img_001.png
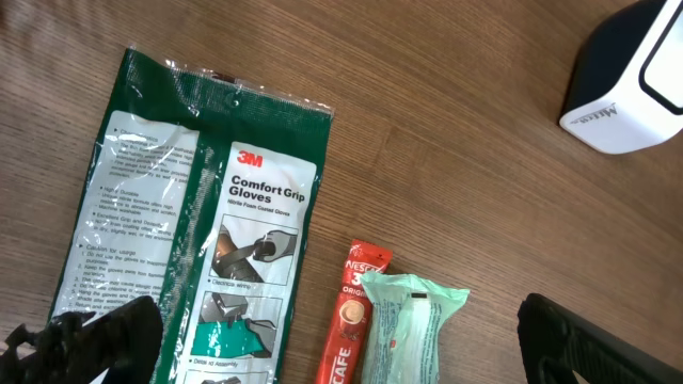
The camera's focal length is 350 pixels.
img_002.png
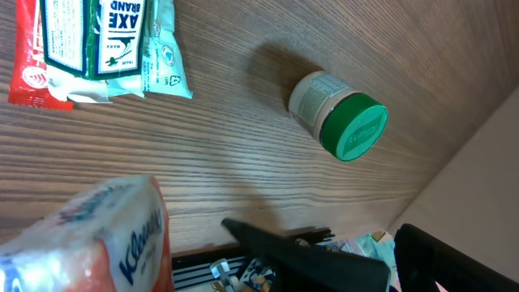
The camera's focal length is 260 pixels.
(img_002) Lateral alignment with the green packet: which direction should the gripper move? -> Left.
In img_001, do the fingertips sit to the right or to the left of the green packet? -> Right.
